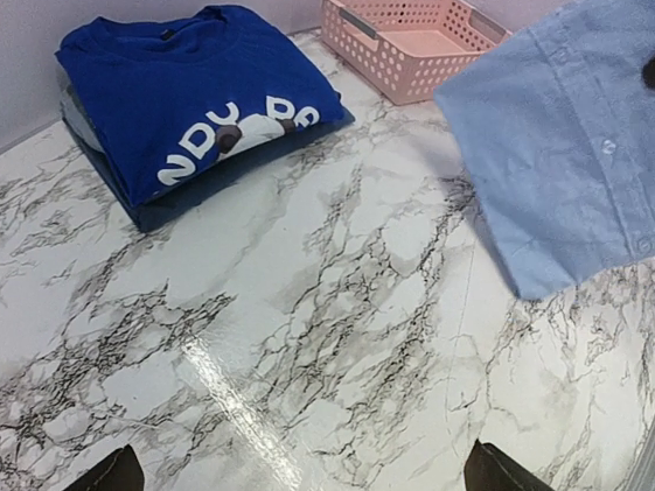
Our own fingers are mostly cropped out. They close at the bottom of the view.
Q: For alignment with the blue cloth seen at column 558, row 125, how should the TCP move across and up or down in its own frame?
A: The alignment correction needed for the blue cloth seen at column 558, row 125 in the tool frame is 22.1cm to the right and 8.7cm up.
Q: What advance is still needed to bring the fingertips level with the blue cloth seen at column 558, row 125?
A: The approach-axis offset between the TCP and the blue cloth seen at column 558, row 125 is 23.9cm.
